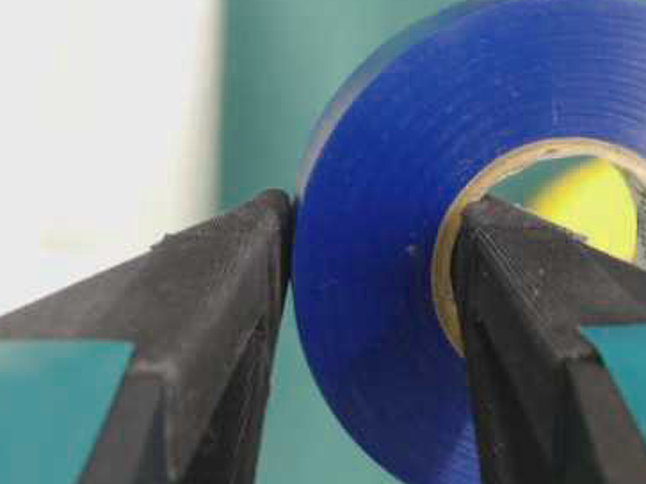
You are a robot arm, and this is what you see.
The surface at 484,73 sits 13 centimeters from the camera.
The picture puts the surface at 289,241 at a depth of 14 centimeters.
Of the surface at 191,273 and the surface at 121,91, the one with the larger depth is the surface at 121,91.
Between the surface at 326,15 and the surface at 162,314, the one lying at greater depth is the surface at 326,15.
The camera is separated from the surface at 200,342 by 9 centimeters.
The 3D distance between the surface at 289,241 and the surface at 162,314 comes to 5 centimeters.
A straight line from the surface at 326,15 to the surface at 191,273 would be 16 centimeters long.
